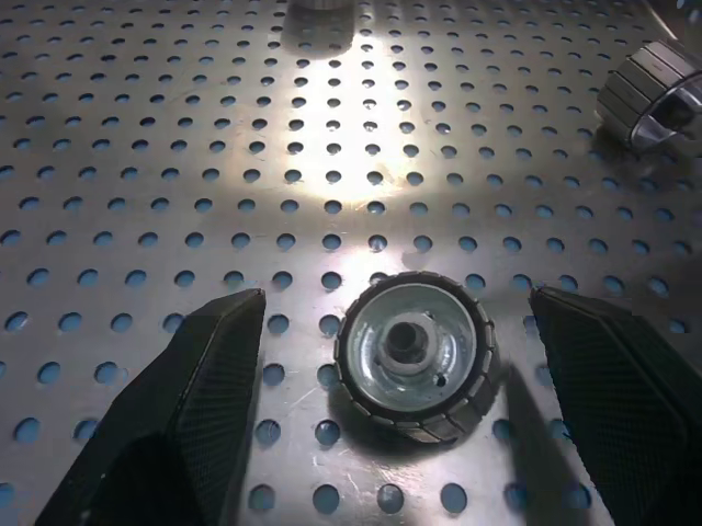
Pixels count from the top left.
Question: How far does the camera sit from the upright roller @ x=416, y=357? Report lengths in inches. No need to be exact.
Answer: Somewhere near 4 inches.

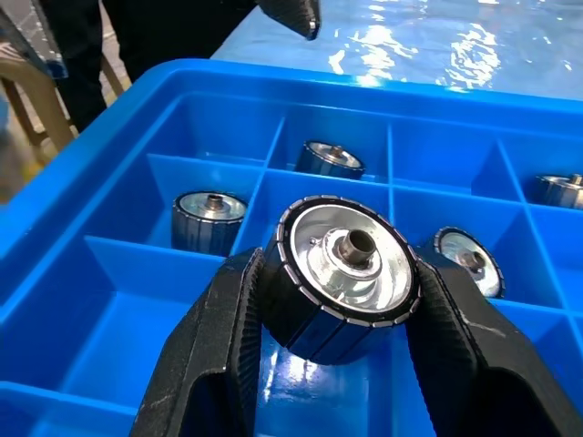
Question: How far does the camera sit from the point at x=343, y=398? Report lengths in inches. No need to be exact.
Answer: Somewhere near 5 inches.

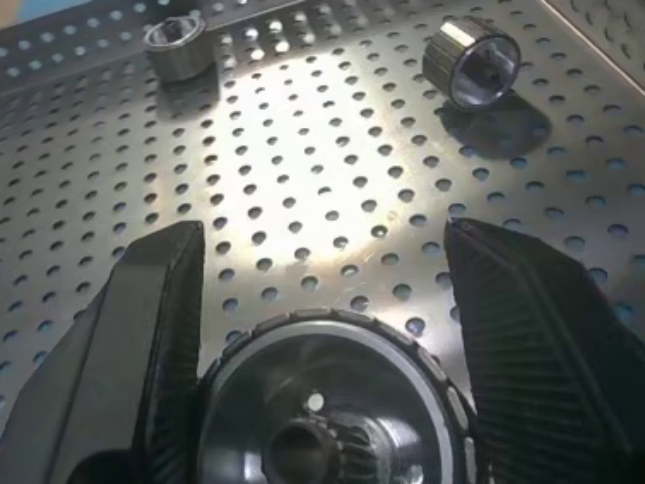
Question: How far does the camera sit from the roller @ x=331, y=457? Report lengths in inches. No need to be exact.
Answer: Somewhere near 3 inches.

